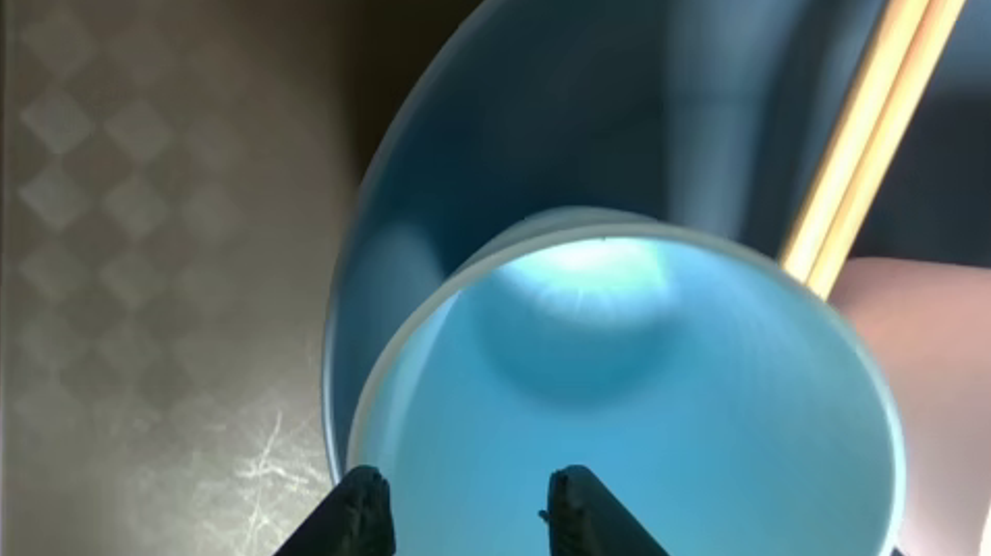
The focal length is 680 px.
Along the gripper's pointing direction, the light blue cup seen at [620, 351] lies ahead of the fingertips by 6.5cm.
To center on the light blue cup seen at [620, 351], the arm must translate right.
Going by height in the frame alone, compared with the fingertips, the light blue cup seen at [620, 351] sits higher.
